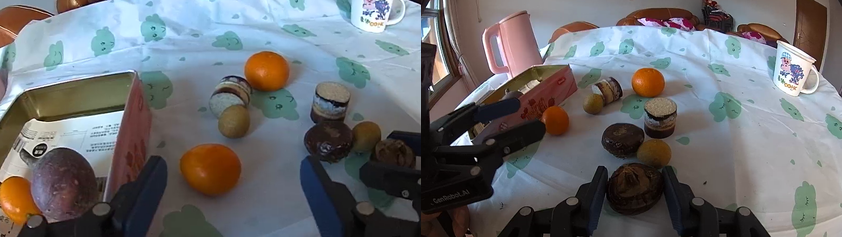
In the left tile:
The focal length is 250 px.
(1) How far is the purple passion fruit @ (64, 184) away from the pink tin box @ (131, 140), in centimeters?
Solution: They're about 6 cm apart.
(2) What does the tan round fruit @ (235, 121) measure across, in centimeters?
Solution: roughly 3 cm
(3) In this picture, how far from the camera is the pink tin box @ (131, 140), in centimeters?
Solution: The depth is 16 cm.
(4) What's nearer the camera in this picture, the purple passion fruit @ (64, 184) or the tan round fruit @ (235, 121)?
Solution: It's the purple passion fruit.
